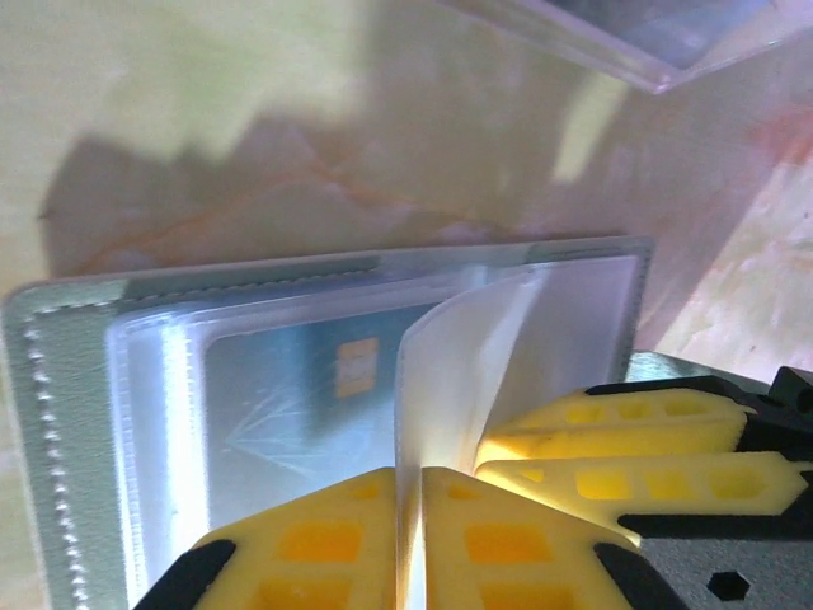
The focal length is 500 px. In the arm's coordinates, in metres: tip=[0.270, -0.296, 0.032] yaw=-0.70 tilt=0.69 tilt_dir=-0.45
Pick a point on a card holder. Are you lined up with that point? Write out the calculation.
Card holder: pixel (56, 381)
Going straight down, the gripper lands at: (365, 421)
Gap right in the picture ≈ -0.051 m
Gap up in the picture ≈ 0.025 m
Picture right, in the arm's axes = (cos(yaw), sin(yaw)) = (cos(-0.70), sin(-0.70)) = (0.765, -0.644)
Picture up, in the arm's axes = (-sin(yaw), cos(yaw)) = (0.644, 0.765)
Move = gap right × picture right + gap up × picture up = -0.051 × (0.765, -0.644) + 0.025 × (0.644, 0.765) = (-0.023, 0.052) m
Goal = tip + move = (0.270, -0.296) + (-0.023, 0.052) = (0.247, -0.244) m
Distance to move = √((-0.023)² + 0.052²) = 0.057 m
Lined up (within 0.02 m)? 0.057 ≥ 0.02, so no
